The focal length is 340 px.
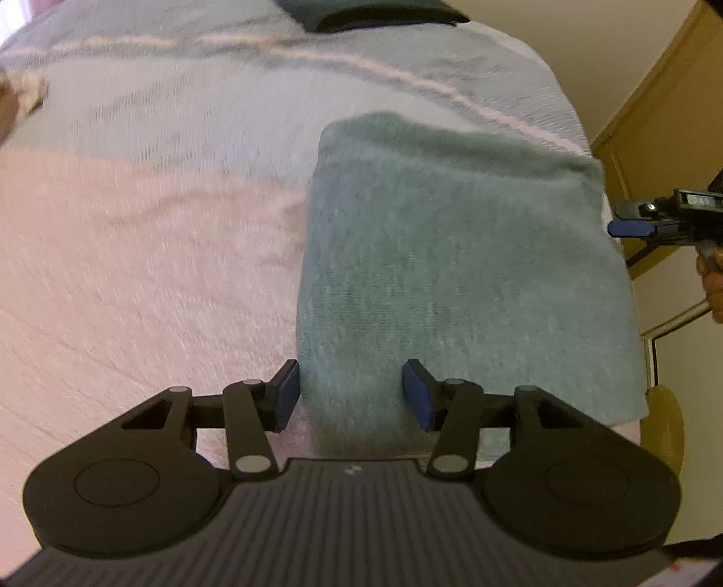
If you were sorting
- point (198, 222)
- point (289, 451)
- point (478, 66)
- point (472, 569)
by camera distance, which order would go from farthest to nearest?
point (478, 66), point (198, 222), point (289, 451), point (472, 569)

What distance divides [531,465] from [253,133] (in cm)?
31.1

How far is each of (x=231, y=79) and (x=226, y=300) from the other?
26.9 cm

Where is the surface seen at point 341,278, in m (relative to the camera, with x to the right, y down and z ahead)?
(-0.010, -0.010, 0.186)

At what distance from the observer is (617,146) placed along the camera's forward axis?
1.175 m

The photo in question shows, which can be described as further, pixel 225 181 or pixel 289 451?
pixel 225 181

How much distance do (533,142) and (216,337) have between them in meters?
0.415

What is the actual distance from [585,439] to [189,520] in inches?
3.34

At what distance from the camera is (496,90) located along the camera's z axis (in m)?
0.389

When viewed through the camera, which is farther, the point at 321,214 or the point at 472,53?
the point at 472,53

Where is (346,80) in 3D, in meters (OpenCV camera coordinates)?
(-0.016, -0.249, 0.328)

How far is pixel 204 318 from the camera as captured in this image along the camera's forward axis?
20.0cm

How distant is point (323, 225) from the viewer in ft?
0.650

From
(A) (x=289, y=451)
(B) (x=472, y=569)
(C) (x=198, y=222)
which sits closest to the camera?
(B) (x=472, y=569)

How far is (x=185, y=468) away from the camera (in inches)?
2.16

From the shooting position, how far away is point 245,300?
0.211 m

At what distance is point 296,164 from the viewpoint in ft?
0.859

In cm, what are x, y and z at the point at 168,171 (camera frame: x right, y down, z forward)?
(-16.3, -10.6, 23.6)

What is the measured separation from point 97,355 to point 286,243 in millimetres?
156

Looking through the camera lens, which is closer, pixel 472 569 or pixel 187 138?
pixel 472 569

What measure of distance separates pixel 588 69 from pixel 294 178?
169.0 cm

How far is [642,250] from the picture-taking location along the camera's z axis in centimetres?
103.9

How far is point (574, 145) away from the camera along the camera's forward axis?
0.379 meters
